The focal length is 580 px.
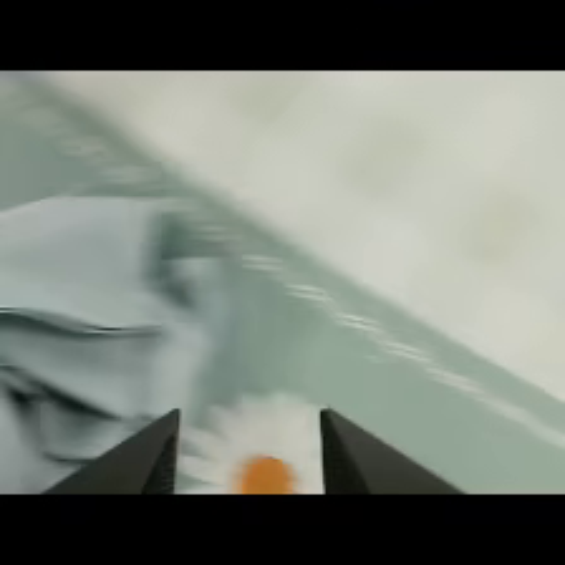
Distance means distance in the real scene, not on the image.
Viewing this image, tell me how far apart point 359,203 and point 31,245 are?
0.672 feet

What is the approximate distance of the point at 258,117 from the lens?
33.1cm

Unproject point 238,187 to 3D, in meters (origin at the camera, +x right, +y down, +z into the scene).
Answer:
(-0.004, -0.075, 0.345)

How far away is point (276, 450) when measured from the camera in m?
0.37

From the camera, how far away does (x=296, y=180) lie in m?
0.33

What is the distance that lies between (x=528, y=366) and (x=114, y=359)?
25.1cm

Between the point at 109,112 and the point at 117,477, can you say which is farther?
the point at 109,112

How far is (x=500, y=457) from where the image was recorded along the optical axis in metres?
0.33

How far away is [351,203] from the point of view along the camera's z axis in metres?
0.33

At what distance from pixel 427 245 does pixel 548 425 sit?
12.1cm

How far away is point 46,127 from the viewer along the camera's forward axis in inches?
14.68

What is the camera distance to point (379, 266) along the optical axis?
12.98 inches

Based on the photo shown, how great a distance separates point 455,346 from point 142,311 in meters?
0.19

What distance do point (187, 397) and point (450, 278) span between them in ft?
0.58

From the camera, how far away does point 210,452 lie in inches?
14.98

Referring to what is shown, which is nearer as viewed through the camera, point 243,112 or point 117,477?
point 117,477

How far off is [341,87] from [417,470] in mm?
236

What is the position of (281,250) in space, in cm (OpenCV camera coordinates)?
(2.1, -3.8, 34.5)

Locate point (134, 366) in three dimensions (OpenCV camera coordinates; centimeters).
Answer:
(-7.3, 3.5, 38.3)

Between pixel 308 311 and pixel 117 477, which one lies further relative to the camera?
pixel 308 311

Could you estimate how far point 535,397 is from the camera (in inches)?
12.72
